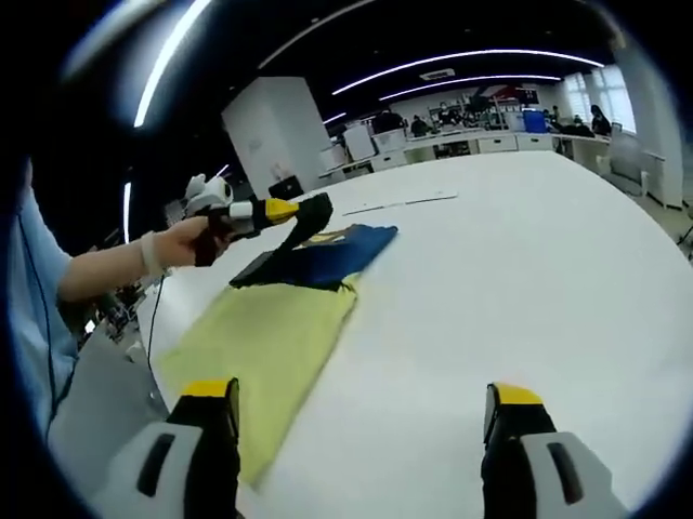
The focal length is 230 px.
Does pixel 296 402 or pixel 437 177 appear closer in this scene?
pixel 296 402

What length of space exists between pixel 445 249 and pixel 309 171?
117.08 inches

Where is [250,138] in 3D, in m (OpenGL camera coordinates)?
(-1.560, 2.009, -2.617)

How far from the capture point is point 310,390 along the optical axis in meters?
0.17

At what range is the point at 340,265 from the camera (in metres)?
0.32

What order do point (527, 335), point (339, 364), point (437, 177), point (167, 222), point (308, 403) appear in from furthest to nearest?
1. point (167, 222)
2. point (437, 177)
3. point (339, 364)
4. point (308, 403)
5. point (527, 335)

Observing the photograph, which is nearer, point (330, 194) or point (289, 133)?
point (330, 194)

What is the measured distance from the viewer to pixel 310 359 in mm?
199

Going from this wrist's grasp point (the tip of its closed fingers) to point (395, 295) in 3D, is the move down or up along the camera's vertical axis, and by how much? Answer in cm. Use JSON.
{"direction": "up", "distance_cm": 3.6}

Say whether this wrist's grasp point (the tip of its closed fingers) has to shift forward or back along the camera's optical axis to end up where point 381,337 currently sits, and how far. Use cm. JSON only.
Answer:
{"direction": "forward", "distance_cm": 6.2}

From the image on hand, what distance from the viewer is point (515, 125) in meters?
1.46

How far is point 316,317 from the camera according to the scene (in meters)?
0.24

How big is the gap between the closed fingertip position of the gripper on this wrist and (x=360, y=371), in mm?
49

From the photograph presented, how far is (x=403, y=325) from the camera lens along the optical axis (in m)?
0.19

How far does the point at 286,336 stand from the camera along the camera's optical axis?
237 mm

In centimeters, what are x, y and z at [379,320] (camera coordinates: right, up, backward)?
(2.0, -4.0, -20.7)

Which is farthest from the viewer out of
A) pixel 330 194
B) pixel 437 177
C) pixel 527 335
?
pixel 330 194

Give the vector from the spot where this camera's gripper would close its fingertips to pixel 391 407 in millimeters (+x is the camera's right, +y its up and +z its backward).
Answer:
(12, -34, -10)

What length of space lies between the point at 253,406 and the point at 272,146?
10.564 feet

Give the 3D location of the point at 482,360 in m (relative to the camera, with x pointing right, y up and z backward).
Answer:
(0.087, -0.059, -0.135)

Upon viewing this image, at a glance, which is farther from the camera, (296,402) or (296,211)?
(296,211)

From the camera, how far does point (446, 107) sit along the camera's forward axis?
13.672ft

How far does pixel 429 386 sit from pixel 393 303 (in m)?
0.09

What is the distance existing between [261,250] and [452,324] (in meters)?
0.55

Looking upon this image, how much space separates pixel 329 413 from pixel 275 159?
126.59 inches

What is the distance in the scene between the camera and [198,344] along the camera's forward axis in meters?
0.30

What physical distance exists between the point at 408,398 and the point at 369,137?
8.484ft
